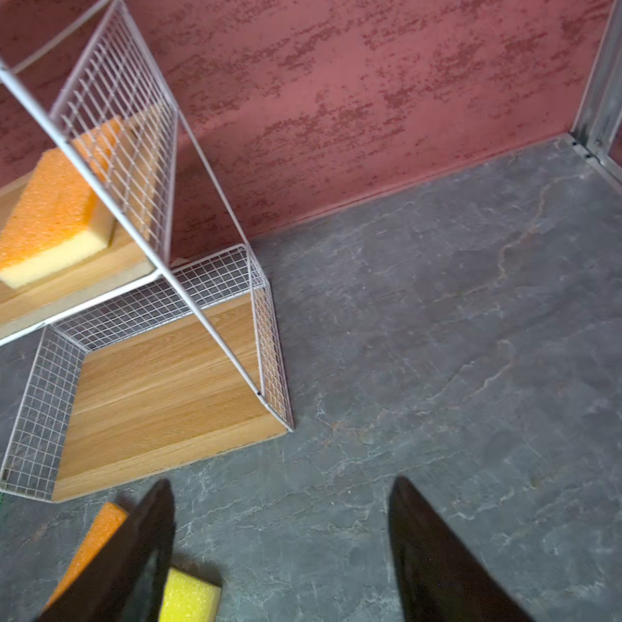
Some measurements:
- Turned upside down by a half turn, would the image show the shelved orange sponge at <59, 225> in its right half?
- Yes
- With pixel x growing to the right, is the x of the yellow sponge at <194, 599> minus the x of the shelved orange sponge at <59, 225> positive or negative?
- Positive
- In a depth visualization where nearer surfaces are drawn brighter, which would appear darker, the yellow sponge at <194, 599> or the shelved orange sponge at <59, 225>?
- The yellow sponge
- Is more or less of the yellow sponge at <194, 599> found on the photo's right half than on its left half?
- Less
